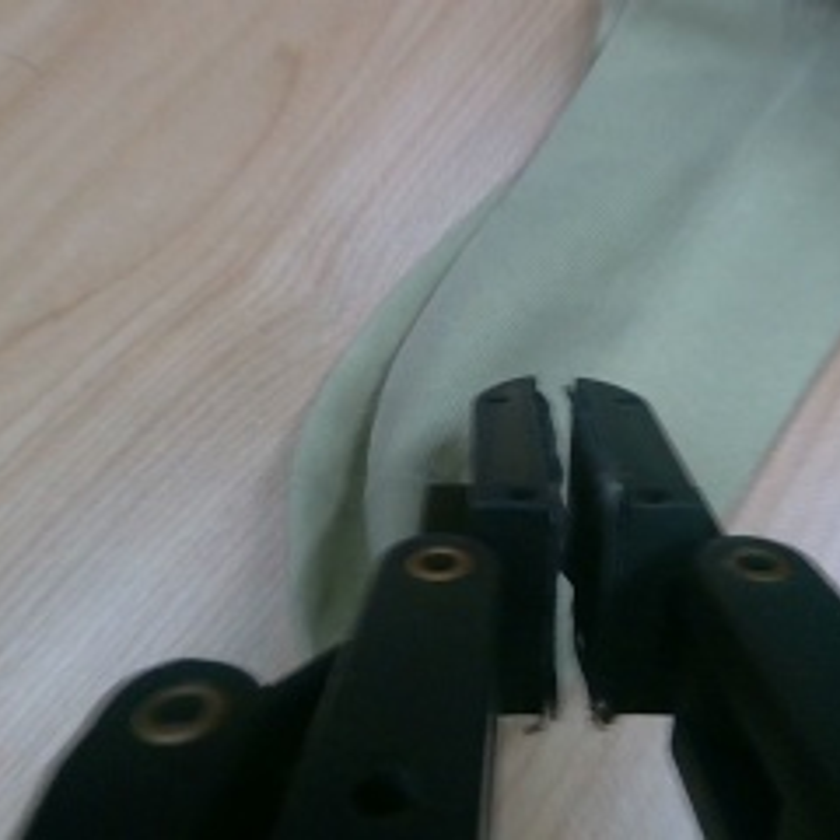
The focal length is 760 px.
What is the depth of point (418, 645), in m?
0.06
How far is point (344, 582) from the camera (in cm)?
13.6
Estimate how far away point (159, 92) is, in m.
0.18
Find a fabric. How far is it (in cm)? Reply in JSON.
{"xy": [775, 141], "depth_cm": 16.9}
